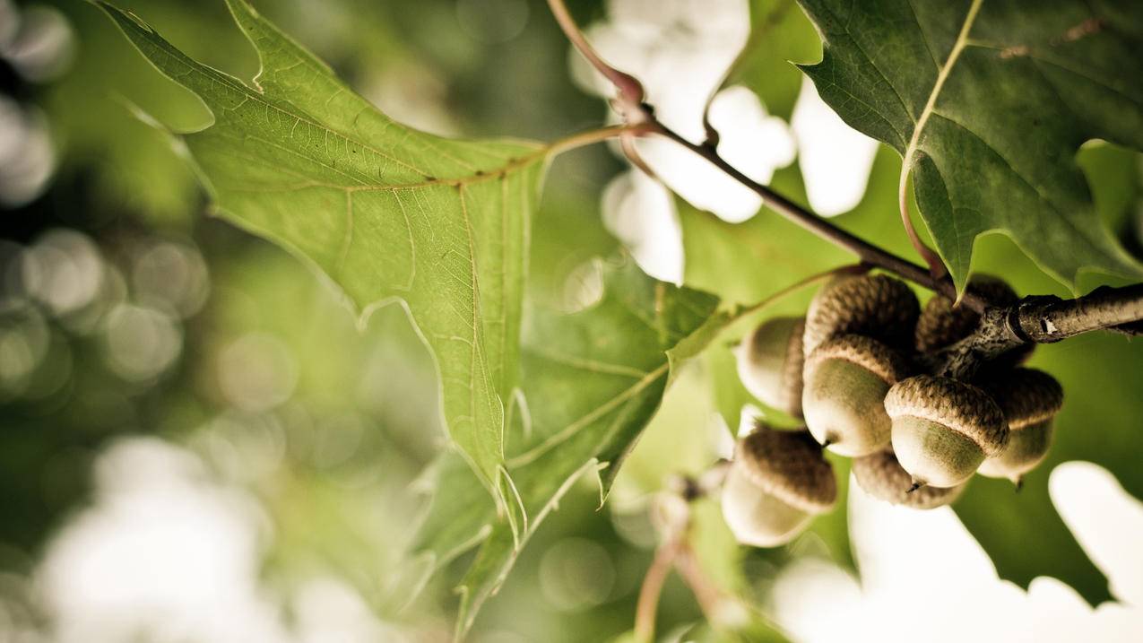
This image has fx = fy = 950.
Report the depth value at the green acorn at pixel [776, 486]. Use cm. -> 12.4 centimeters.
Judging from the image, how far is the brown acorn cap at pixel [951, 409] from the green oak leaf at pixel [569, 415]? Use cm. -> 5.5 centimeters.
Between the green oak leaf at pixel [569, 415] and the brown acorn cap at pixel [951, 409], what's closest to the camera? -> The brown acorn cap.
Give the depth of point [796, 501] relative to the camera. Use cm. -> 12.5 centimeters.
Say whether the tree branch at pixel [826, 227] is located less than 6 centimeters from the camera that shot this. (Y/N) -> N.
